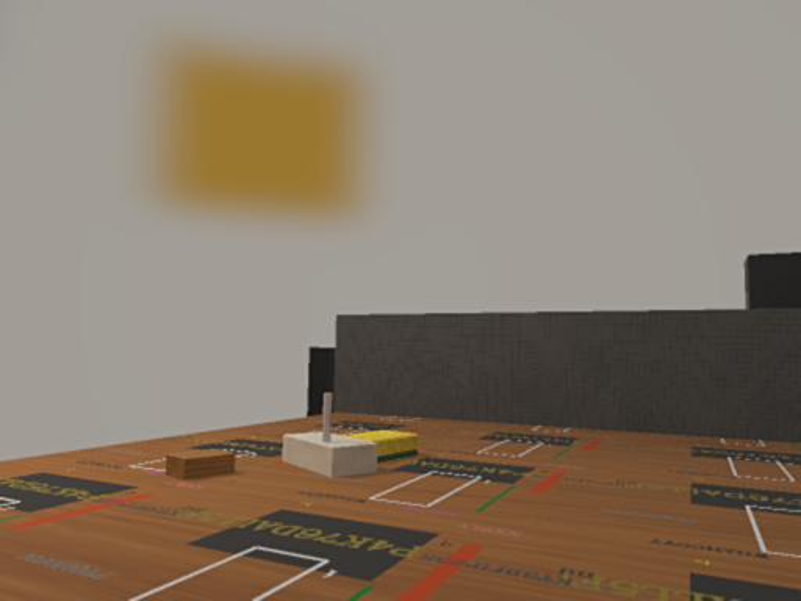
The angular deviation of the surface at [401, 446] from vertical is 0 degrees.
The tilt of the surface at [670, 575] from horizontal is 0 degrees.
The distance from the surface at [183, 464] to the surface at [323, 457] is 13.6 cm.
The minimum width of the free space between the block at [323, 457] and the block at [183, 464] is 7.2 cm.
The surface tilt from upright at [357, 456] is 0 degrees.
